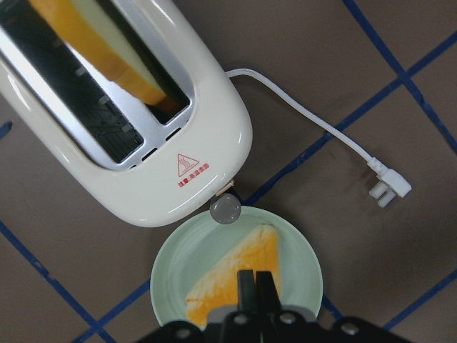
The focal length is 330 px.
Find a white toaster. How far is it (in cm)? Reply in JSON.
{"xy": [143, 171], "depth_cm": 22.8}
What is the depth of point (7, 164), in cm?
38.5
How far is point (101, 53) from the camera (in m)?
0.165
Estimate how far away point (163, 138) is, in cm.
22.8
